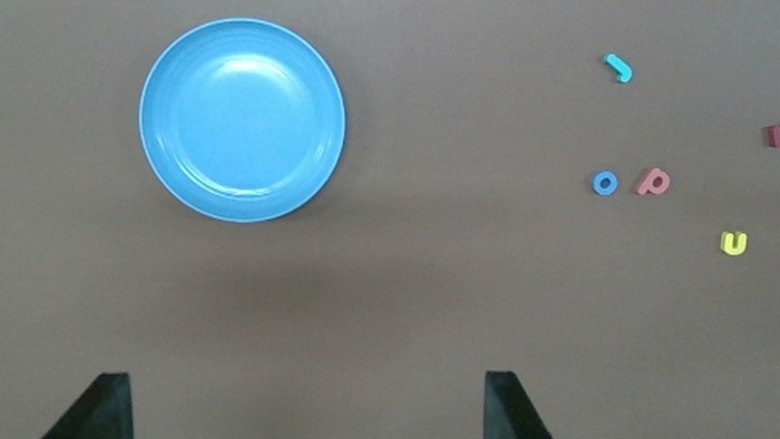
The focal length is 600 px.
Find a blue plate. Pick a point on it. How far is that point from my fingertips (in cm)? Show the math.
Where the fingertips would meet: at (310, 384), depth ≈ 16.4 cm
Blue plate: at (241, 101), depth ≈ 59.3 cm
Ahead = object depth - fingertip depth = 59.3 - 16.4 = 42.9 cm
Right of the fingertips ≈ -9.4 cm
Down from the fingertips ≈ -11.9 cm
Straight-line distance = √(ahead² + right² + down²) = √(42.9² + (-9.4)² + (-11.9)²) = 45.5 cm
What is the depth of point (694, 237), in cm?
63.6
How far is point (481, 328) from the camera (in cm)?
64.5
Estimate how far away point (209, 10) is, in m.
0.583
